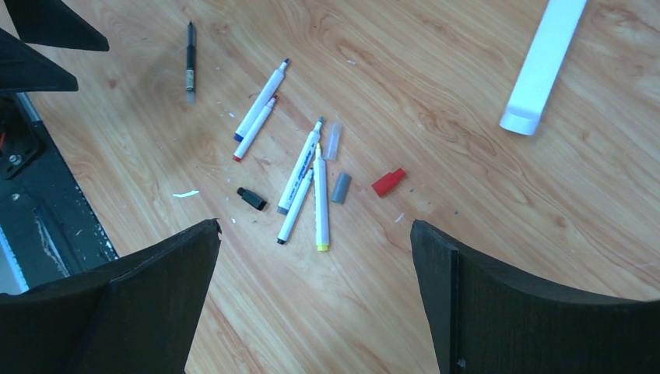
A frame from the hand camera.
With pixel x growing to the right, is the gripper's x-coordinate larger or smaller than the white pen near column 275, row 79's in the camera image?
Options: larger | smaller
larger
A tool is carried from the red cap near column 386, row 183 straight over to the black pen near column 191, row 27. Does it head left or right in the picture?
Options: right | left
left
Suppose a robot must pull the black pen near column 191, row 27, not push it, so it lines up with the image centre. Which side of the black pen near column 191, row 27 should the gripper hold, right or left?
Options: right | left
right
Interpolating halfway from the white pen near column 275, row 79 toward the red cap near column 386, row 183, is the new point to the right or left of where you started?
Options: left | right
right
